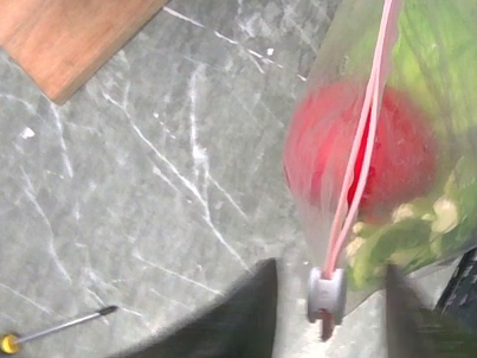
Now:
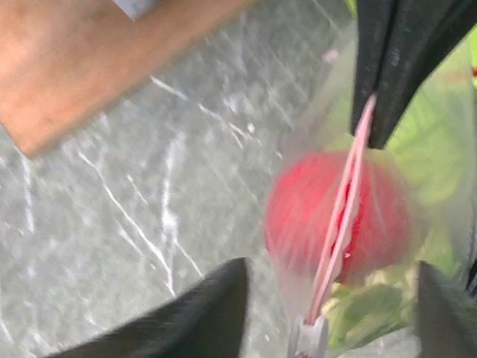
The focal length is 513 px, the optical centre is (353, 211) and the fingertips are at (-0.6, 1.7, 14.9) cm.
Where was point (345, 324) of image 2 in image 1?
[371, 262]
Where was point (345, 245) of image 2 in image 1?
[363, 188]
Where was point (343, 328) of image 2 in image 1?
[370, 267]
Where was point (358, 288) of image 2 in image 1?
[383, 225]
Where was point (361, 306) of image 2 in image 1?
[388, 243]
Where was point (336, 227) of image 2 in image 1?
[354, 169]
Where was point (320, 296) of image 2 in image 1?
[338, 246]
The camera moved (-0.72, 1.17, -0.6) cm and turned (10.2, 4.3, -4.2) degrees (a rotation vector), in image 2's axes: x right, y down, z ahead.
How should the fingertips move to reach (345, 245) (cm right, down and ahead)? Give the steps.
Same point in image 1: (363, 188)
Lens distortion: small
Without the rotation = (363, 188) rotated by (-10.2, -4.3, 4.2) degrees = (323, 279)
Shift in y = 279 - 245 = 34 px
Pixels from centre = 279 - 211 = 68 px
Depth = (focal length * move down - pixels from centre * move ahead) / shift = (513 * 1.17 - 68 * (-0.6)) / 34 = (600.21 - (-40.8)) / 34 = 641.01 / 34 = 18.9 cm
Right of the camera = (x - centre x) * depth / focal length = (345 - 353) * 18.9 / 513 = -0.3 cm
Down from the camera = (y - centre y) * depth / focal length = (245 - 211) * 18.9 / 513 = 1.3 cm
Offset = (right, down, depth) - fingertips = (-0.3, 1.3, 18.9) - (-0.6, 1.7, 14.9) = (0.3, -0.4, 4.0) cm
If I closed now, would that point be between the fingertips? no
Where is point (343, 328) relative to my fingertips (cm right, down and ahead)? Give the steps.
Same point in image 1: (370, 267)
Lens distortion: small
Without the rotation = (370, 267) rotated by (-10.2, -4.3, 4.2) degrees = (324, 362)
Shift in y = 362 - 328 = 34 px
Pixels from centre = 362 - 211 = 151 px
Depth = (focal length * move down - pixels from centre * move ahead) / shift = (513 * 1.17 - 151 * (-0.6)) / 34 = (600.21 - (-90.6)) / 34 = 690.81 / 34 = 20.3 cm
Right of the camera = (x - centre x) * depth / focal length = (343 - 353) * 20.3 / 513 = -0.4 cm
Down from the camera = (y - centre y) * depth / focal length = (328 - 211) * 20.3 / 513 = 4.6 cm
Offset = (right, down, depth) - fingertips = (-0.4, 4.6, 20.3) - (-0.6, 1.7, 14.9) = (0.2, 2.9, 5.4) cm
If I closed now, would that point be between the fingertips? no
